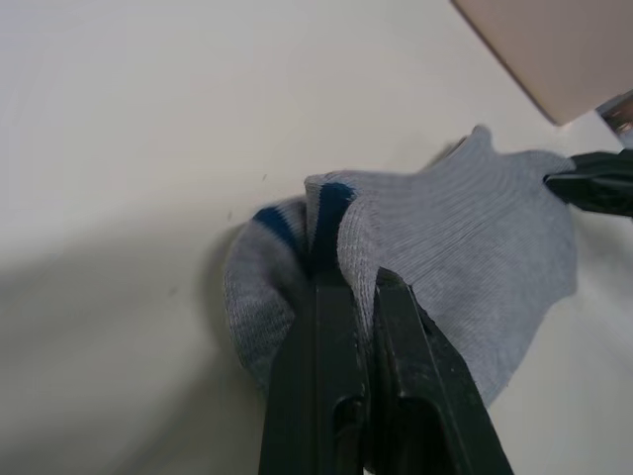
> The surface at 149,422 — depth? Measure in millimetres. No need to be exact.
88 millimetres
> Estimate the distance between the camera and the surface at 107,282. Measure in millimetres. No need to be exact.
95 millimetres
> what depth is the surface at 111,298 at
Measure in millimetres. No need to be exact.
94 millimetres
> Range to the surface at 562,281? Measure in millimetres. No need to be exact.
212 millimetres
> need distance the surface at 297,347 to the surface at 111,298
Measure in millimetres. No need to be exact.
55 millimetres
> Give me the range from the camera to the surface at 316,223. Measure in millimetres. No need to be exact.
103 millimetres
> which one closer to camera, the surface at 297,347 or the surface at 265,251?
the surface at 297,347
